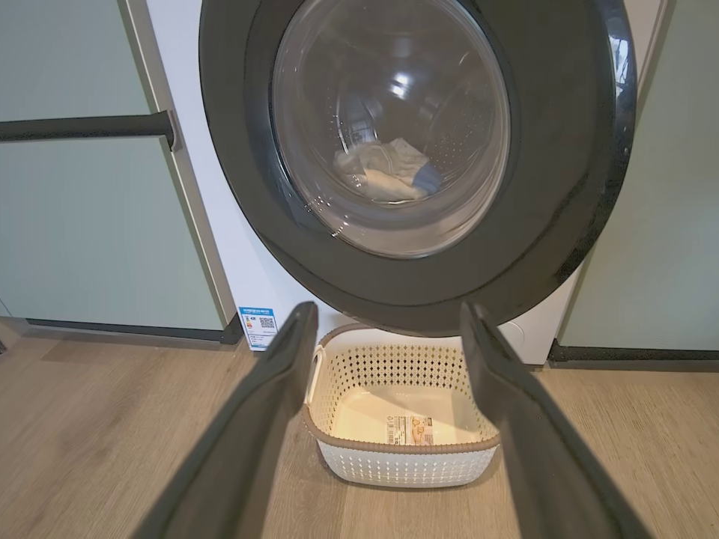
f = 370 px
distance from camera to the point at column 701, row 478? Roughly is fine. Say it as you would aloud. Fifty-two centimetres.
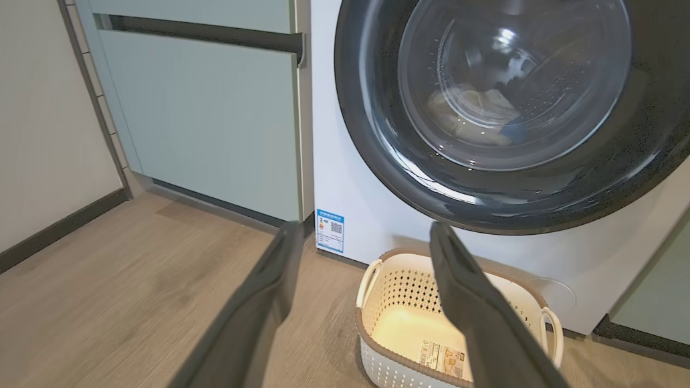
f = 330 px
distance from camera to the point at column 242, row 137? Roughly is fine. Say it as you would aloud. Seventy-two centimetres.
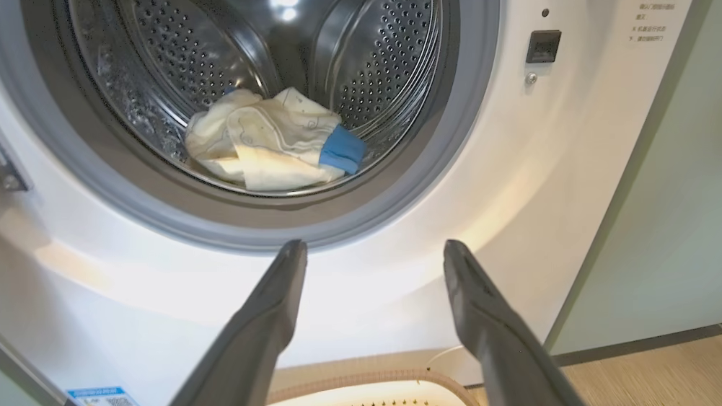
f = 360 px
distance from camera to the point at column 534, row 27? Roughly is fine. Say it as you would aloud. Twenty-four centimetres.
